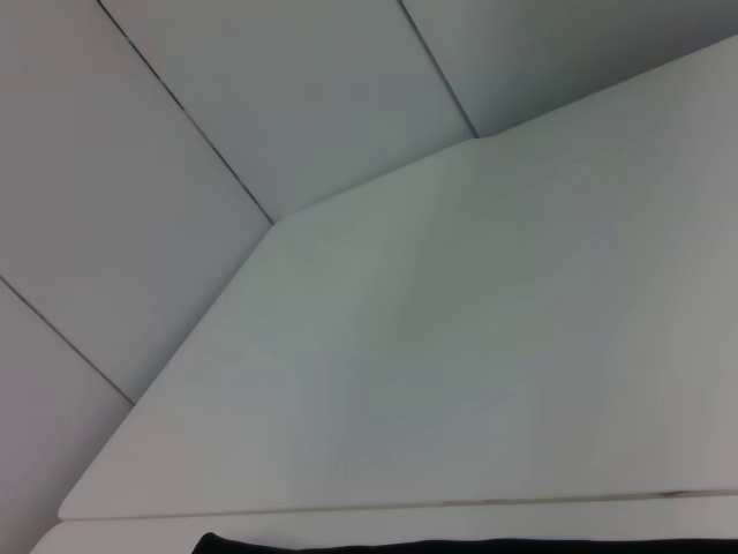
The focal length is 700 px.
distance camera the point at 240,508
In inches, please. About 23.7 inches
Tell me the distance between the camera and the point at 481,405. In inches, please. About 20.4 inches
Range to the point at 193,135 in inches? About 42.9 inches
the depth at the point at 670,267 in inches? About 20.2 inches
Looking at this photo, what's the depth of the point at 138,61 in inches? About 40.6 inches
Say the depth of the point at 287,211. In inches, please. About 45.4 inches
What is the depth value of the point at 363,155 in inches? About 39.9 inches
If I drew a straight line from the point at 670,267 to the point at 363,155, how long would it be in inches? About 22.7 inches
